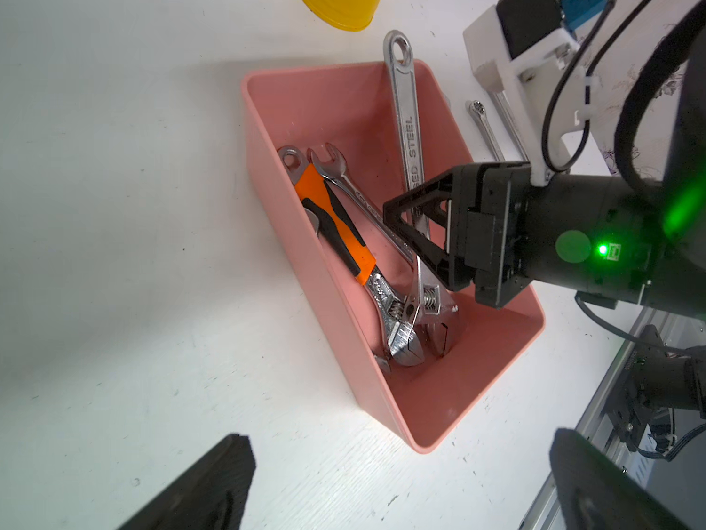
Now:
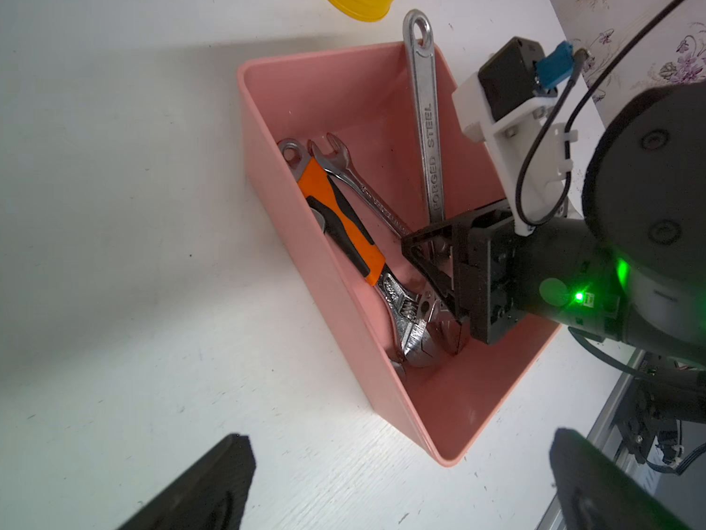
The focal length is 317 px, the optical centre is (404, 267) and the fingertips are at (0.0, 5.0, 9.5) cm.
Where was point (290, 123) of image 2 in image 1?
[290, 132]
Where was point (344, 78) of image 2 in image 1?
[335, 93]
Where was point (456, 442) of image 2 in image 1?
[433, 431]
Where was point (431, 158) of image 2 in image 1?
[413, 167]
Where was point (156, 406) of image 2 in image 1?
[152, 389]
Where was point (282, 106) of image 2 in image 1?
[282, 116]
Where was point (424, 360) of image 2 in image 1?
[410, 359]
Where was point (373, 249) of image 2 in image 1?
[364, 250]
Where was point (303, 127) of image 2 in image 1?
[302, 137]
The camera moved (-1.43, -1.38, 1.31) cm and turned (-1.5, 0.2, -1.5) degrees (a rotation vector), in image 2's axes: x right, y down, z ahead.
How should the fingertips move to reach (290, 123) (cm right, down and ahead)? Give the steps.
In image 1: (290, 132)
Lens distortion: small
Corrected for the turn = (290, 132) rotated by (1.5, -0.2, 1.5) degrees = (291, 119)
Parallax in y = 119 − 123 = -4 px, too small to triangulate
Depth ≈ 22.7 cm
Right of the camera ≈ -8.2 cm
Down from the camera ≈ -9.6 cm
From the fingertips = (right, down, depth) − fingertips = (-8.2, -9.6, 22.7) − (0.0, 5.0, 9.5) = (-8.2, -14.6, 13.2) cm
Between the fingers? no
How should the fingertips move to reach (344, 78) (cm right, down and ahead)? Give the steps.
In image 1: (335, 93)
Lens distortion: small
Corrected for the turn = (335, 93) rotated by (1.5, -0.2, 1.5) degrees = (338, 80)
Parallax in x = 338 − 344 = -6 px, too small to triangulate
Depth ≈ 21.4 cm
Right of the camera ≈ -4.1 cm
Down from the camera ≈ -12.0 cm
From the fingertips = (right, down, depth) − fingertips = (-4.1, -12.0, 21.4) − (0.0, 5.0, 9.5) = (-4.1, -17.0, 11.9) cm
Between the fingers? no
